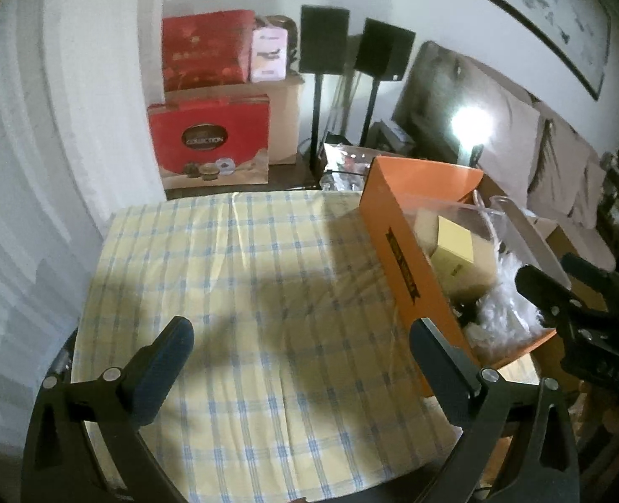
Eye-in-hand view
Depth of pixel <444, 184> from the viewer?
38.2 centimeters
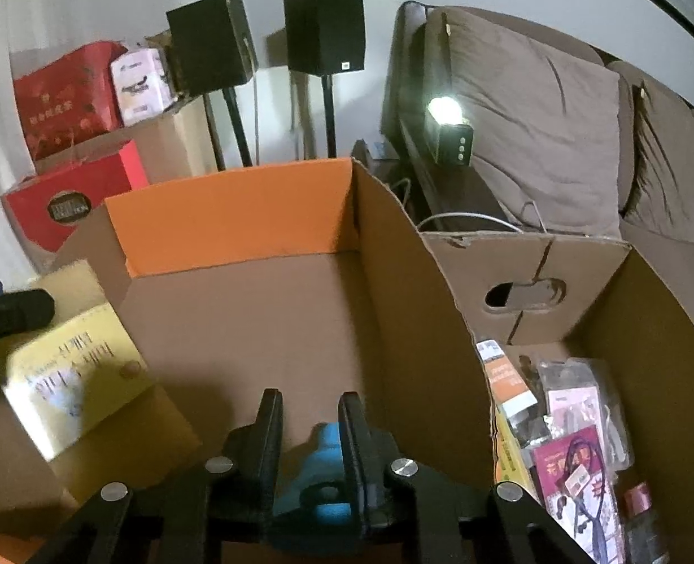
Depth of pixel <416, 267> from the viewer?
19.9 centimeters
